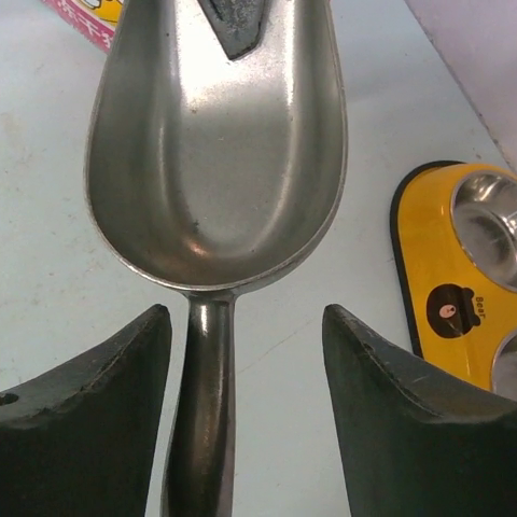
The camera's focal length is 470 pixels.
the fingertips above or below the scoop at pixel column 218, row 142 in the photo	below
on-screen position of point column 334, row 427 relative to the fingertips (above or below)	below
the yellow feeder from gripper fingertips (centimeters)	37
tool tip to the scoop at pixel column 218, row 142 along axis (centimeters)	6
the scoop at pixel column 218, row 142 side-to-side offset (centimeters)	1 to the left
